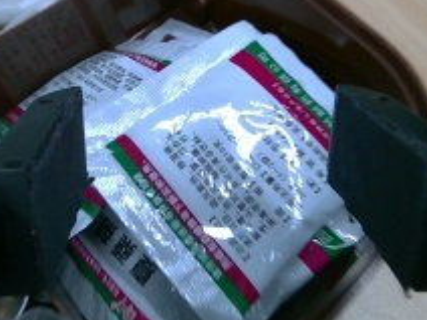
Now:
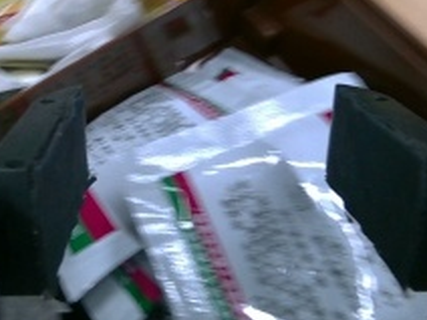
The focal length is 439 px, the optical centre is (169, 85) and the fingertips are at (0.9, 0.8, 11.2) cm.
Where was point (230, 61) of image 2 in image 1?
[171, 29]
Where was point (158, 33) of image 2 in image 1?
[104, 6]
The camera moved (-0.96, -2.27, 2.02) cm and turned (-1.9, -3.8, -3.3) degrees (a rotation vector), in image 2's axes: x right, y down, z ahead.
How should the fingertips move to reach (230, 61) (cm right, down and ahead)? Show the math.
In image 1: (171, 29)
Lens distortion: small
Without the rotation = (171, 29) rotated by (1.9, 3.8, 3.3) degrees = (204, 15)
Disparity in y = 15 - 61 = -46 px
Pixels from centre = 15 - 85 = -70 px
Depth = (focal length × move down - pixels from centre × move ahead) / disparity = (439 × (-2.27) - (-70) × 2.02) / (-46) = (-996.53 - (-141.4)) / (-46) = -855.13 / (-46) = 18.6 cm
Right of the camera = (x - centre x) × depth / focal length = (230 - 169) × 18.6 / 439 = 2.6 cm
Down from the camera = (y - centre y) × depth / focal length = (61 - 85) × 18.6 / 439 = -1.0 cm
From the fingertips = (right, down, depth) - fingertips = (2.6, -1.0, 18.6) - (0.9, 0.8, 11.2) = (1.7, -1.8, 7.4) cm
Would closing now pinch that exact spot? no
